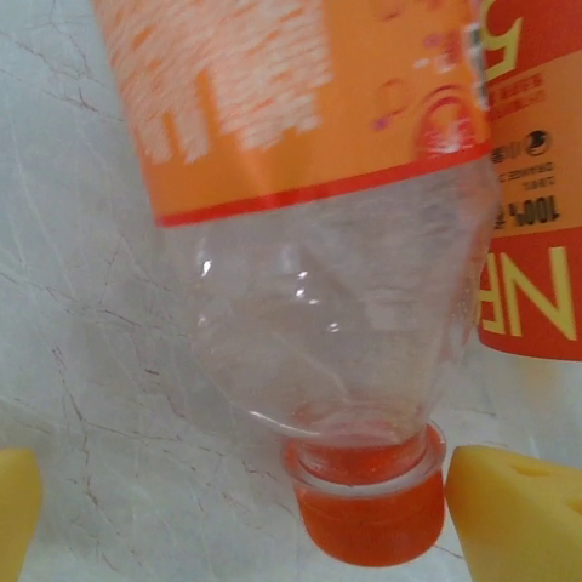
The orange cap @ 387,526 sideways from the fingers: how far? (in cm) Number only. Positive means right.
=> 3
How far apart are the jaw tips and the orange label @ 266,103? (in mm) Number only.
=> 67
